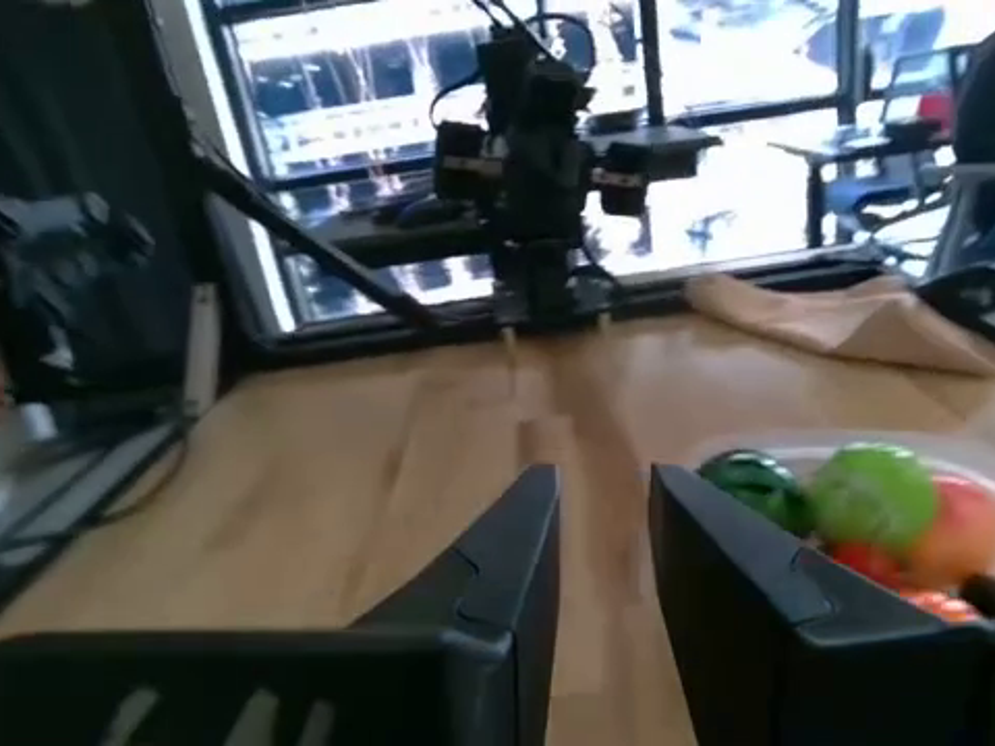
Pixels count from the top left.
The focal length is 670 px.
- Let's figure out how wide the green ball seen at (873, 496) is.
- 0.056 meters
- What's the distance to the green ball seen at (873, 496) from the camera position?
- 0.292 meters
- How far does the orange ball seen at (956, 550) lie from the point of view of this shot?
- 0.302 meters
